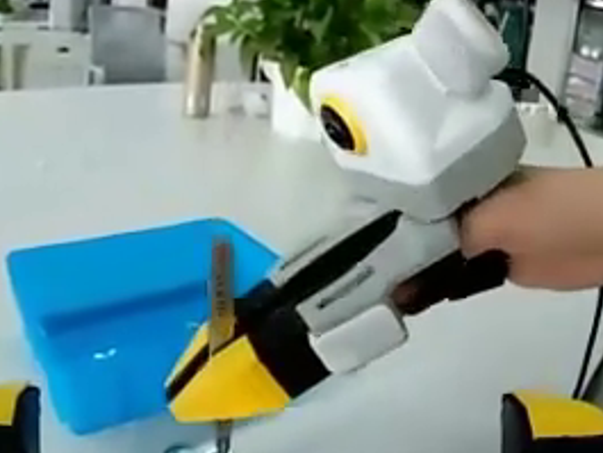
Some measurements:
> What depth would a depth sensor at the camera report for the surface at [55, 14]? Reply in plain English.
I'd estimate 277 centimeters.
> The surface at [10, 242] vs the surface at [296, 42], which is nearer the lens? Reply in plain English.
I'd say the surface at [10, 242].
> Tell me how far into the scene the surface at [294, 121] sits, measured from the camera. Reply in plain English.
Close to 85 centimeters.
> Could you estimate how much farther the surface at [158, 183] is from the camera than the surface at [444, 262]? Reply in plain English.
Approximately 38 centimeters.
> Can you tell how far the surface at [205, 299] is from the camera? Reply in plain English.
About 35 centimeters from the camera.
